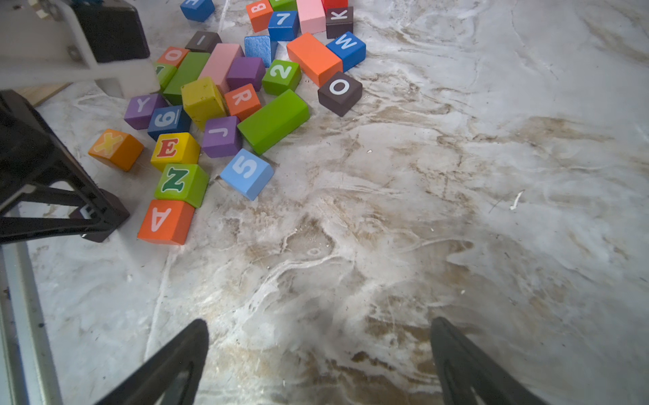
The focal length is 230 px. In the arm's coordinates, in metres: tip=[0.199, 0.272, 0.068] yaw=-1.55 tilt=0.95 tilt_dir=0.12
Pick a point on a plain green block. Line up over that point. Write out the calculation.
Plain green block: at (264, 128)
Going straight down, the gripper lands at: (331, 330)
Gap right in the picture ≈ -0.055 m
Gap up in the picture ≈ 0.142 m
Picture right, in the arm's axes = (cos(yaw), sin(yaw)) = (cos(-1.55), sin(-1.55)) = (0.021, -1.000)
Picture up, in the arm's axes = (-sin(yaw), cos(yaw)) = (1.000, 0.021)
Move = gap right × picture right + gap up × picture up = -0.055 × (0.021, -1.000) + 0.142 × (1.000, 0.021) = (0.141, 0.058) m
Goal = tip + move = (0.199, 0.272) + (0.141, 0.058) = (0.340, 0.330) m
Length of the move = √(0.141² + 0.058²) = 0.152 m
Lined up to begin with (within 0.02 m)? 0.152 ≥ 0.02, so no
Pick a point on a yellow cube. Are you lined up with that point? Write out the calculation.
Yellow cube: at (176, 146)
Going straight down, the gripper lands at: (331, 330)
Gap right in the picture ≈ -0.128 m
Gap up in the picture ≈ 0.126 m
Picture right, in the arm's axes = (cos(yaw), sin(yaw)) = (cos(-1.55), sin(-1.55)) = (0.021, -1.000)
Picture up, in the arm's axes = (-sin(yaw), cos(yaw)) = (1.000, 0.021)
Move = gap right × picture right + gap up × picture up = -0.128 × (0.021, -1.000) + 0.126 × (1.000, 0.021) = (0.123, 0.131) m
Goal = tip + move = (0.199, 0.272) + (0.123, 0.131) = (0.322, 0.403) m
Length of the move = √(0.123² + 0.131²) = 0.180 m
Lined up (within 0.02 m)? 0.180 ≥ 0.02, so no
